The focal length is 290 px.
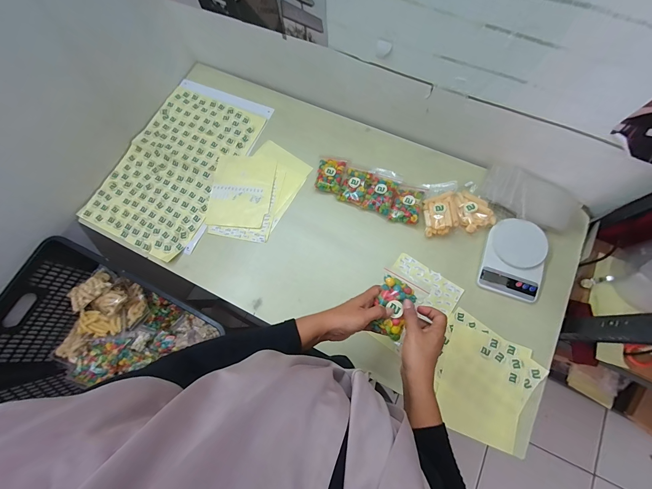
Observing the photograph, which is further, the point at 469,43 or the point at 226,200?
the point at 226,200

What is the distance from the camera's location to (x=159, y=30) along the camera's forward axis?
2.760 ft

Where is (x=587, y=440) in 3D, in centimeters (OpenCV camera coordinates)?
(108.0, 81.1, 118.2)

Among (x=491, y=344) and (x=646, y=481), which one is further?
(x=646, y=481)

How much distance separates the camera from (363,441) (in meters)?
0.26

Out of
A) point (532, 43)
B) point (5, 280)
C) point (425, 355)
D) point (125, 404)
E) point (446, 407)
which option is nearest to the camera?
point (125, 404)

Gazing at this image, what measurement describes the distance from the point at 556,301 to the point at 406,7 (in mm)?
680

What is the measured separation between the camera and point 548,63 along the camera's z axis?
0.48m

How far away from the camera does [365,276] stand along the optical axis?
0.72 m

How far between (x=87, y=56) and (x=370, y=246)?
1007mm

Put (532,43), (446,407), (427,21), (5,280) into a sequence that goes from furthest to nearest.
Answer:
(5,280)
(446,407)
(427,21)
(532,43)

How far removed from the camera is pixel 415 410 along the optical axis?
15.67 inches

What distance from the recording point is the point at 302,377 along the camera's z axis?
289 millimetres

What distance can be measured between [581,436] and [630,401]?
0.25 m

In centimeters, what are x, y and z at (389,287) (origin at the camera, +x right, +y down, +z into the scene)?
(11.1, 7.5, 49.9)

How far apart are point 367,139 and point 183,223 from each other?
559 millimetres

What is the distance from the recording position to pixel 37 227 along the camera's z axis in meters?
0.71

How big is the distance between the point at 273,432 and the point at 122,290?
827 mm

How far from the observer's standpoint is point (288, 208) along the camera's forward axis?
2.511 ft

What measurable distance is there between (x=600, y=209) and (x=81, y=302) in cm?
136.2

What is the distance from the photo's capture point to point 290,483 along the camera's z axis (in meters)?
0.21

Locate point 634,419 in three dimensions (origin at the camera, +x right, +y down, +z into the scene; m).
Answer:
(1.154, 0.653, 1.070)

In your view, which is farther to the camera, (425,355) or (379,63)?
(379,63)
